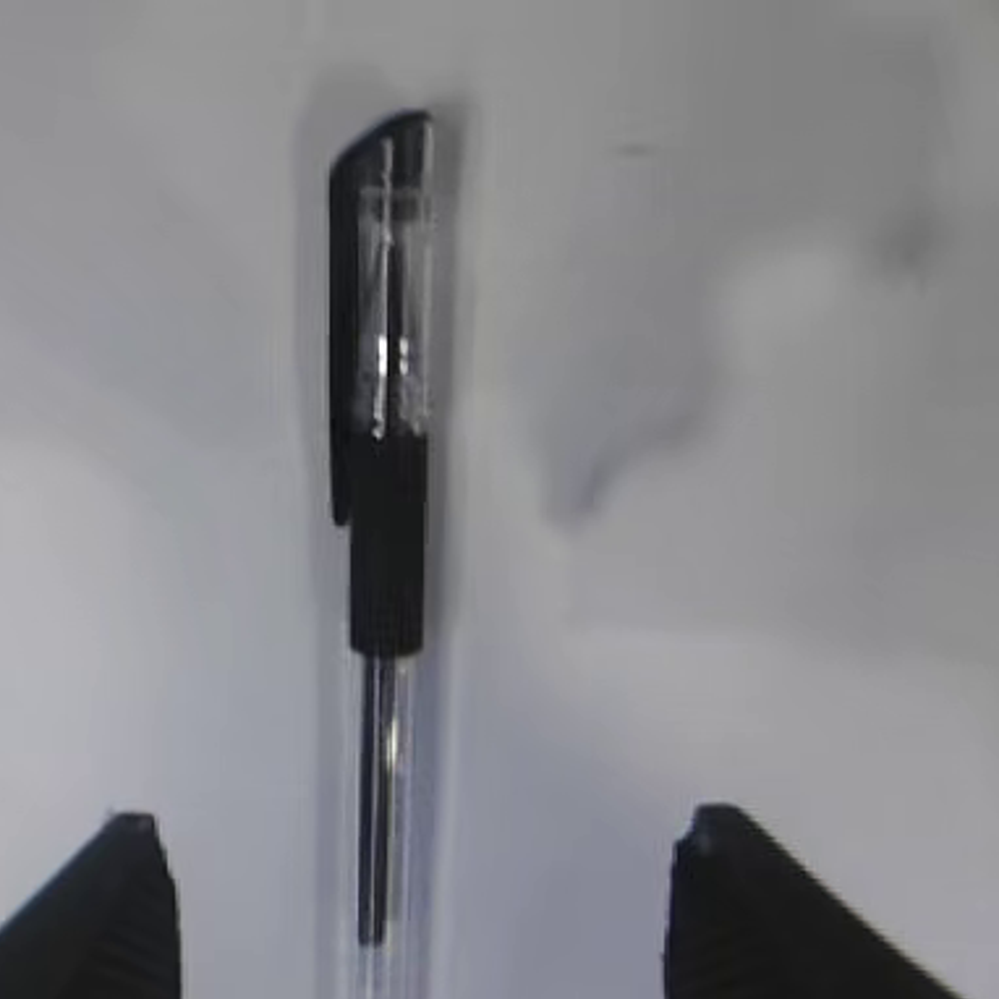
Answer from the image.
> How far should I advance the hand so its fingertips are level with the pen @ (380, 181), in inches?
Depth-wise, along the approach, the pen @ (380, 181) lies in front of the fingers by 2.4 in.
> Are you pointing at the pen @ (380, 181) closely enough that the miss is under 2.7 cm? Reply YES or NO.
NO.
